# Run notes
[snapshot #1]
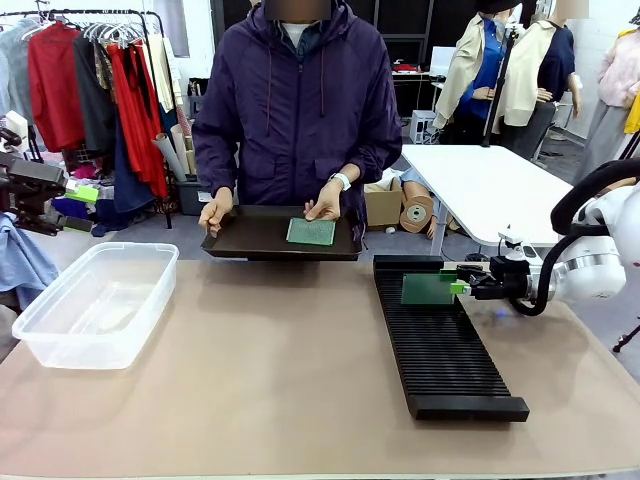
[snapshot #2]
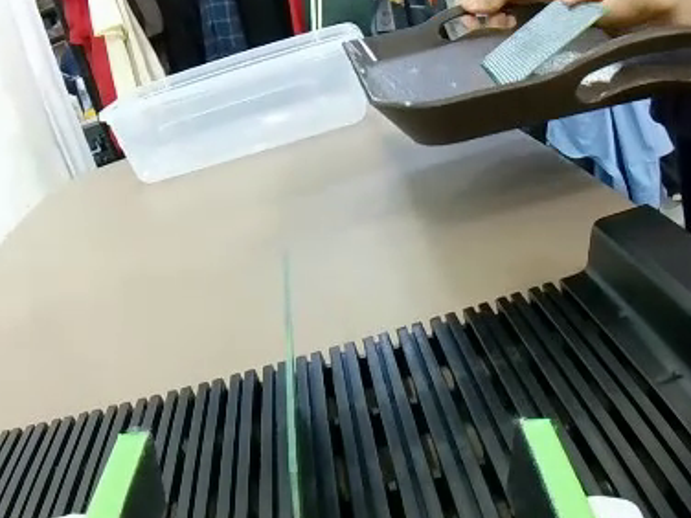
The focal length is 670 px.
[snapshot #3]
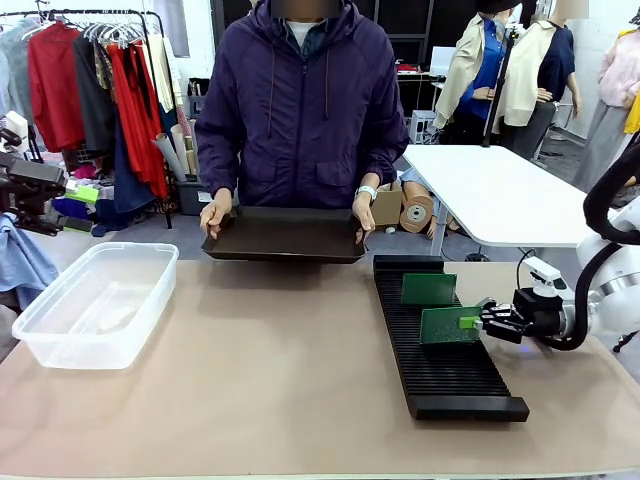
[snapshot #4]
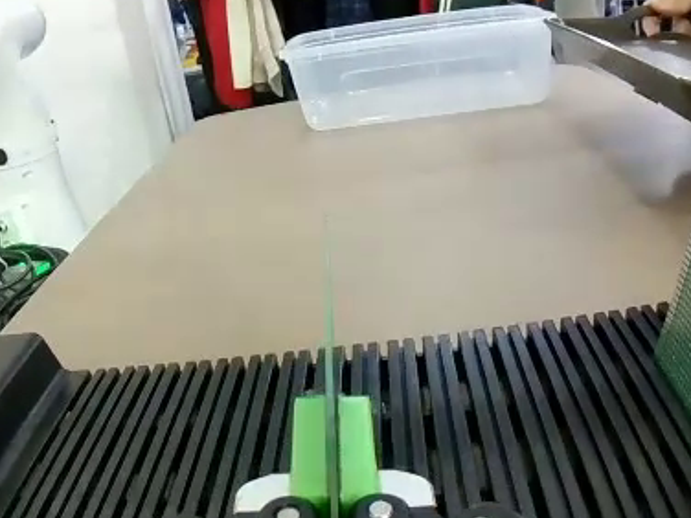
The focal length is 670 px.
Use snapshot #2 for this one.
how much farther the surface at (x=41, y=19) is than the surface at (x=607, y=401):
184cm
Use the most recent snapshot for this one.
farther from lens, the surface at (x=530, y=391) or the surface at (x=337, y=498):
the surface at (x=530, y=391)
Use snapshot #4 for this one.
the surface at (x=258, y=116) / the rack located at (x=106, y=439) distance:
74cm
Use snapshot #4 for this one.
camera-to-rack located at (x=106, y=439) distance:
25cm
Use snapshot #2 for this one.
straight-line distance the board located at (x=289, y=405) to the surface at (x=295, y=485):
5cm
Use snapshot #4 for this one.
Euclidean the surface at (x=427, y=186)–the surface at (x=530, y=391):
31cm
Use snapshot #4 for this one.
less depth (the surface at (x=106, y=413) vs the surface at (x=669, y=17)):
the surface at (x=106, y=413)
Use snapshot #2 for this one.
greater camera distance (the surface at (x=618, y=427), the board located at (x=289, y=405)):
the board located at (x=289, y=405)
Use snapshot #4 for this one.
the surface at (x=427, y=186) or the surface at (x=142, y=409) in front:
the surface at (x=142, y=409)
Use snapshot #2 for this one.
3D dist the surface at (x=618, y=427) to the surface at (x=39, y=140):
207cm
